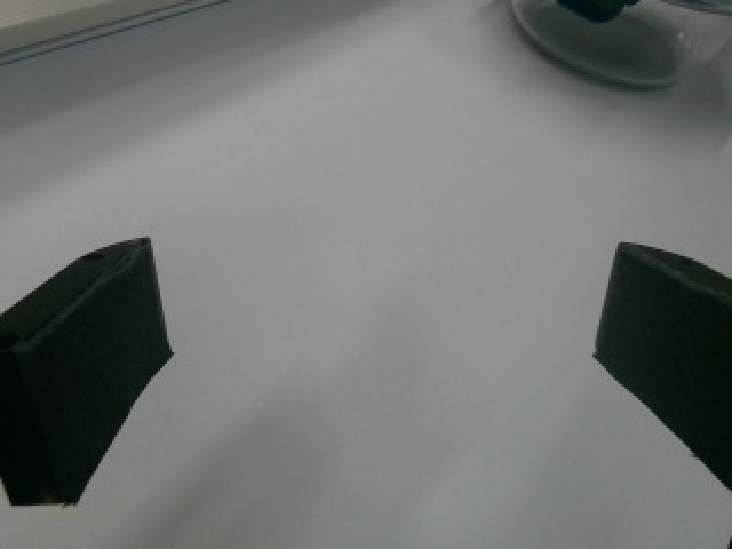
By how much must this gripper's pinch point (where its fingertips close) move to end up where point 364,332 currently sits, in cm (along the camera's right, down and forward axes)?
(-0.6, 1.7, 5.1)

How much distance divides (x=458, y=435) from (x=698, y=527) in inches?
2.90

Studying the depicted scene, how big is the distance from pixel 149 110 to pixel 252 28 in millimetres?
87

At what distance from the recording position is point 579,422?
0.524ft

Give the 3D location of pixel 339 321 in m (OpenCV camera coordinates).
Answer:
(-0.009, 0.015, 0.164)

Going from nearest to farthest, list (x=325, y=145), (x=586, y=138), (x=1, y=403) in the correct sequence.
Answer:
(x=1, y=403)
(x=325, y=145)
(x=586, y=138)

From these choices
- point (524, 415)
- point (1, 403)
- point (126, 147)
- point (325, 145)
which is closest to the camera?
point (1, 403)

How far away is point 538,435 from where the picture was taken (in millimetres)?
154

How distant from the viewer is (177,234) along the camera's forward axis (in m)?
0.171

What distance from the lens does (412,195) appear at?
0.680 feet

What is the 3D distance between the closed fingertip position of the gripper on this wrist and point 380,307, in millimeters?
59

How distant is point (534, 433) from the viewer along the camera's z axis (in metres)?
0.154

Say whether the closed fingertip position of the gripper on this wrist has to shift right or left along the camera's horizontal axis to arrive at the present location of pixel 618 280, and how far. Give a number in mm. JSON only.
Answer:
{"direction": "right", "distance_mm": 40}

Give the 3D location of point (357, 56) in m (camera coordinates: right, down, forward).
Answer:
(-0.004, -0.116, 0.263)

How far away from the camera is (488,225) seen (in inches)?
8.10

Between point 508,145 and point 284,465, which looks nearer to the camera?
point 284,465

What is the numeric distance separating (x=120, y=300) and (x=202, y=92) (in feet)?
0.549

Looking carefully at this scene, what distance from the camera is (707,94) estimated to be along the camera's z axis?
31.5 centimetres

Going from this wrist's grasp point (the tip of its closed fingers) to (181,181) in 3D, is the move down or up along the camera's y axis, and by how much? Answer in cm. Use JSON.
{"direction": "up", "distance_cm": 3.7}

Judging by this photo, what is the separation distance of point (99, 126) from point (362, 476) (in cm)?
16.7

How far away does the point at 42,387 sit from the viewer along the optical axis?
0.063 m

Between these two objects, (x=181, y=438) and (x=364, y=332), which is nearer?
(x=181, y=438)

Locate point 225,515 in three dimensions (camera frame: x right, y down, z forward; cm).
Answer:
(-3.5, 6.0, 12.2)

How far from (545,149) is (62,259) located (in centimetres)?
21.4

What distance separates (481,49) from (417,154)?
11.4 centimetres

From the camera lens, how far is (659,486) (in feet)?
0.498

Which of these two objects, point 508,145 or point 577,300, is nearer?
point 577,300
